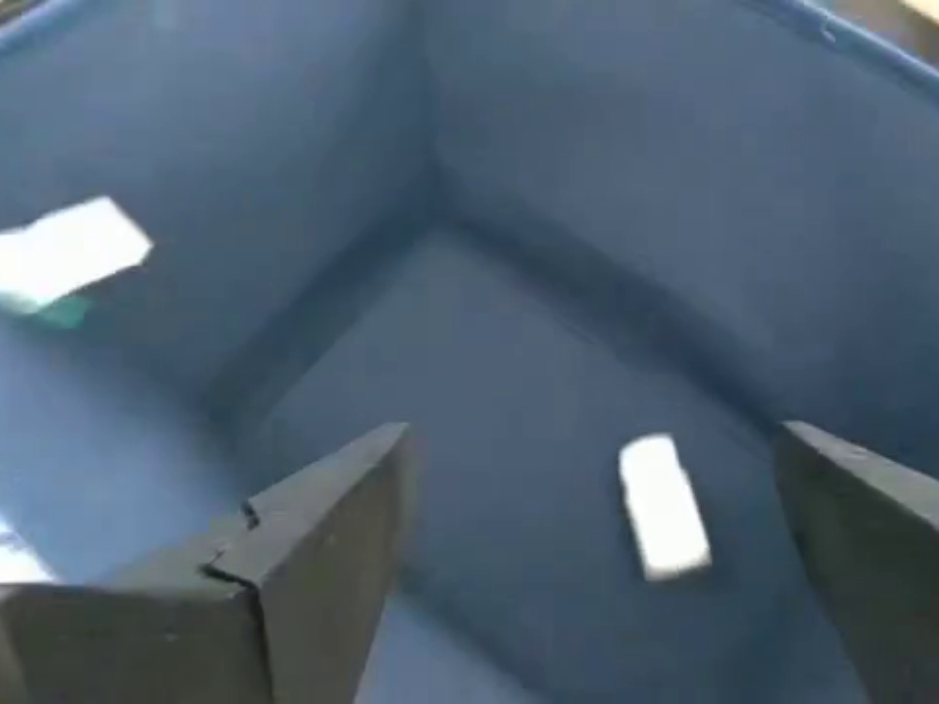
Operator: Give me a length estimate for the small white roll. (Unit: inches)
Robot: About 3.4in
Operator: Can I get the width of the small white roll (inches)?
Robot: About 1.7in
